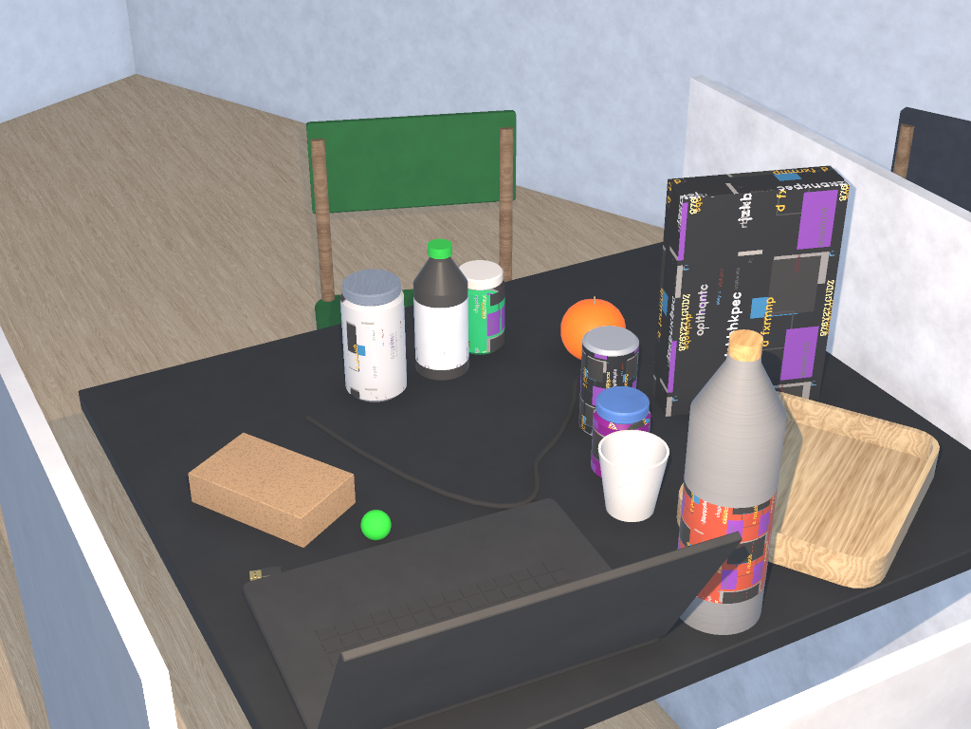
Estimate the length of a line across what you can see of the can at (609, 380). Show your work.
Physical size ≈ 6.4 cm
Edge pixels: (580, 379), (635, 381)
Size in pixels = √((635 - 580)² + (381 - 379)²) = 55 px
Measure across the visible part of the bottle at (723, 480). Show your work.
Physical size ≈ 8.6 cm
Edge pixels: (683, 476), (777, 487)
Size in pixels = √((777 - 683)² + (487 - 476)²) = 95 px
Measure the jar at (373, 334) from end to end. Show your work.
Physical size ≈ 16.3 cm
Edge pixels: (370, 270), (377, 401)
Size in pixels = √((377 - 370)² + (401 - 270)²) = 131 px
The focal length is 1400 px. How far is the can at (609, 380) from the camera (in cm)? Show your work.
Distance from the camera = focal length · physical size / size in pixels = 1400 · 6.4 / 55 = 162.9 cm
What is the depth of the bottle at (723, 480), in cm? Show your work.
Distance from the camera = focal length · physical size / size in pixels = 1400 · 8.6 / 95 = 126.7 cm
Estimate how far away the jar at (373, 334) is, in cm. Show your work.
Distance from the camera = focal length · physical size / size in pixels = 1400 · 16.3 / 131 = 174.2 cm
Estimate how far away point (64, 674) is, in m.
1.579
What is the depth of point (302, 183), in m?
4.600
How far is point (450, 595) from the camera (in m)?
1.406
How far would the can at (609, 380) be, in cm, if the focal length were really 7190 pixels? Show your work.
Distance from the camera = focal length · physical size / size in pixels = 7190 · 6.4 / 55 = 836.7 cm
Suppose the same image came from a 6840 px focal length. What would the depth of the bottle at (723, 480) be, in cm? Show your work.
Distance from the camera = focal length · physical size / size in pixels = 6840 · 8.6 / 95 = 619.2 cm
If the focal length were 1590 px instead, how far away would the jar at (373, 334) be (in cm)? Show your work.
Distance from the camera = focal length · physical size / size in pixels = 1590 · 16.3 / 131 = 197.8 cm
